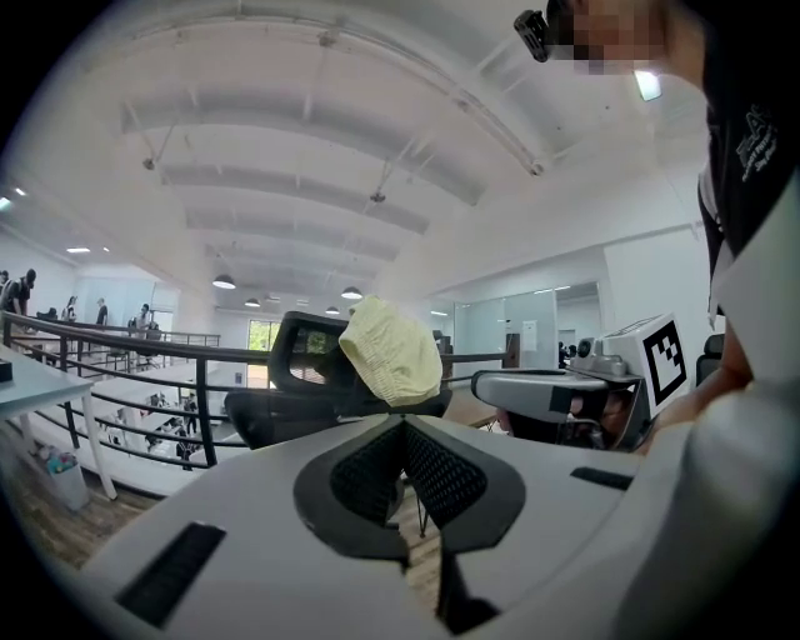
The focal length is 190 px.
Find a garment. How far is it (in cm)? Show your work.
Location: (390, 350)
Edge pixels: (358, 302), (427, 399)
Span in pixels = sqrt((427 - 358)^2 + (399 - 302)^2) = 119 px
Real span: about 14.6 cm
Distance = focal length * real span / span in pixels = 190 * 14.6 / 119 = 23.3 cm
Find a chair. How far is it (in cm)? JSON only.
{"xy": [296, 364], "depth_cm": 31.4}
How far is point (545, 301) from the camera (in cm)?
358.0
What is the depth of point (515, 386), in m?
0.13
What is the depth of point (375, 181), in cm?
282.3
